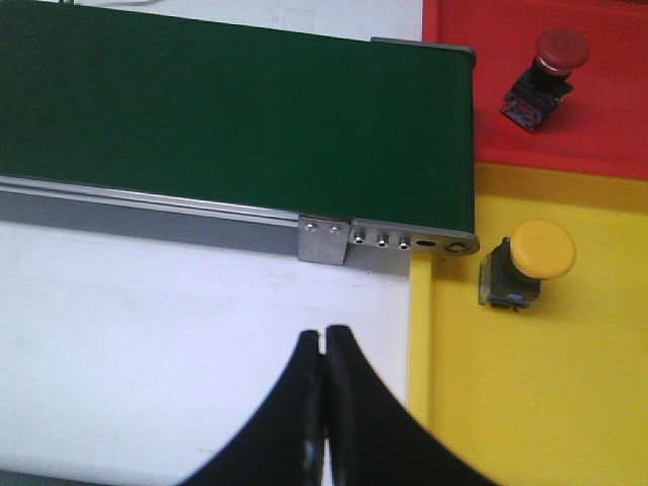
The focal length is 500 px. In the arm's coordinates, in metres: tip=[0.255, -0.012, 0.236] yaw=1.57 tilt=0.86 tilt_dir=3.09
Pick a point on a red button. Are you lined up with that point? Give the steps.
Red button: pixel (563, 48)
Where the gripper would land if it went straight down: (316, 453)
Gap right in the picture ≈ 0.181 m
Gap up in the picture ≈ 0.260 m
Picture right, in the arm's axes = (cos(yaw), sin(yaw)) = (cos(1.57), sin(1.57)) = (0.001, 1.000)
Picture up, in the arm's axes = (-sin(yaw), cos(yaw)) = (-1.000, 0.001)
Move = gap right × picture right + gap up × picture up = 0.181 × (0.001, 1.000) + 0.260 × (-1.000, 0.001) = (-0.260, 0.181) m
Target = tip + move = (0.255, -0.012) + (-0.260, 0.181) = (-0.005, 0.169) m
Length of the move = √((-0.260)² + 0.181²) = 0.317 m
Lined up (within 0.02 m)? 0.317 ≥ 0.02, so no
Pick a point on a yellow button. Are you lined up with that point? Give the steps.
Yellow button: pixel (543, 250)
Where the gripper would land if it went straight down: (316, 453)
Gap right in the picture ≈ 0.134 m
Gap up in the picture ≈ 0.101 m
Picture right, in the arm's axes = (cos(yaw), sin(yaw)) = (cos(1.57), sin(1.57)) = (0.001, 1.000)
Picture up, in the arm's axes = (-sin(yaw), cos(yaw)) = (-1.000, 0.001)
Move = gap right × picture right + gap up × picture up = 0.134 × (0.001, 1.000) + 0.101 × (-1.000, 0.001) = (-0.101, 0.134) m
Target = tip + move = (0.255, -0.012) + (-0.101, 0.134) = (0.154, 0.122) m
Length of the move = √((-0.101)² + 0.134²) = 0.168 m
Lined up (within 0.02 m)? 0.168 ≥ 0.02, so no
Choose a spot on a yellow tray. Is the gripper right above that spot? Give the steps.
Yellow tray: pixel (534, 392)
Where the gripper would land if it went straight down: (316, 453)
Gap right in the picture ≈ 0.144 m
Gap up in the picture ≈ 0.035 m
Picture right, in the arm's axes = (cos(yaw), sin(yaw)) = (cos(1.57), sin(1.57)) = (0.001, 1.000)
Picture up, in the arm's axes = (-sin(yaw), cos(yaw)) = (-1.000, 0.001)
Move = gap right × picture right + gap up × picture up = 0.144 × (0.001, 1.000) + 0.035 × (-1.000, 0.001) = (-0.035, 0.144) m
Target = tip + move = (0.255, -0.012) + (-0.035, 0.144) = (0.220, 0.132) m
Length of the move = √((-0.035)² + 0.144²) = 0.148 m
Lined up (within 0.02 m)? 0.148 ≥ 0.02, so no
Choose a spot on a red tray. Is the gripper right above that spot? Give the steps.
Red tray: pixel (597, 134)
Where the gripper would land if it went straight down: (316, 453)
Gap right in the picture ≈ 0.242 m
Gap up in the picture ≈ 0.245 m
Picture right, in the arm's axes = (cos(yaw), sin(yaw)) = (cos(1.57), sin(1.57)) = (0.001, 1.000)
Picture up, in the arm's axes = (-sin(yaw), cos(yaw)) = (-1.000, 0.001)
Move = gap right × picture right + gap up × picture up = 0.242 × (0.001, 1.000) + 0.245 × (-1.000, 0.001) = (-0.245, 0.242) m
Target = tip + move = (0.255, -0.012) + (-0.245, 0.242) = (0.010, 0.230) m
Length of the move = √((-0.245)² + 0.242²) = 0.344 m
Lined up (within 0.02 m)? 0.344 ≥ 0.02, so no
